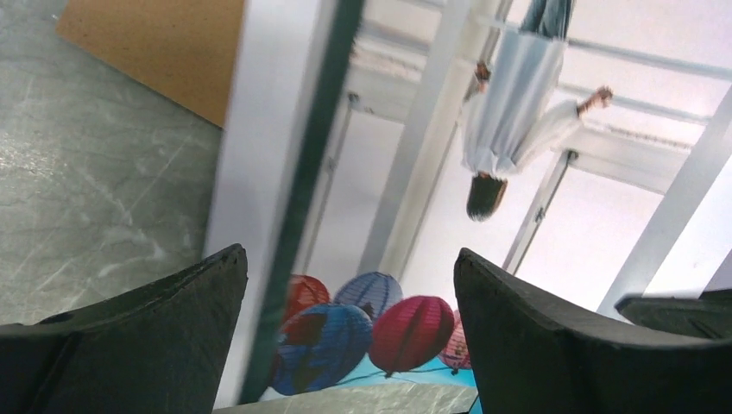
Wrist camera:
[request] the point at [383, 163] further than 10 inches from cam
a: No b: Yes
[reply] a
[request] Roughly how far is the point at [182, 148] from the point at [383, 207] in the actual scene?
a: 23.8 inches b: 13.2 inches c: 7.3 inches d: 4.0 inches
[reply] d
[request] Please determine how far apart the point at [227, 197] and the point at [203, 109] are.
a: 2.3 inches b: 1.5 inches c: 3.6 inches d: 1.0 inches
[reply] b
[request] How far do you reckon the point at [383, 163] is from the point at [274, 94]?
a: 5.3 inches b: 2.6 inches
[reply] b
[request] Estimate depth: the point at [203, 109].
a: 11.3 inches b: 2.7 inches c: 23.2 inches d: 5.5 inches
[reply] d
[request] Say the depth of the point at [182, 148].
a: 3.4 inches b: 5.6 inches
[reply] b
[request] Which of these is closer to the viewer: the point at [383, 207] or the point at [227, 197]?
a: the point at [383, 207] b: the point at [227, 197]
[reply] b
